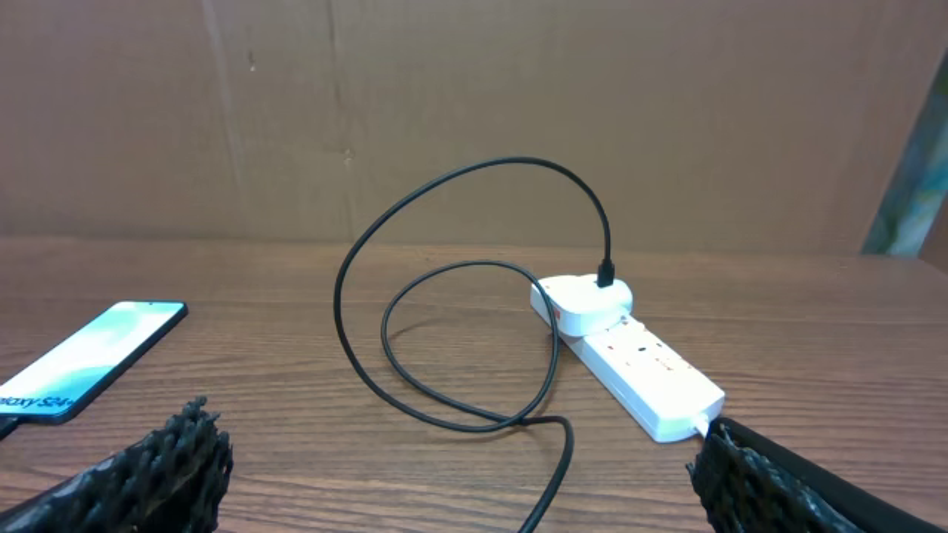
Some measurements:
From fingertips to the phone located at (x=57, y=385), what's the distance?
Around 423 mm.
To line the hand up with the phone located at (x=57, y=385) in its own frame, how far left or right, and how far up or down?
Left 320 mm, down 167 mm.
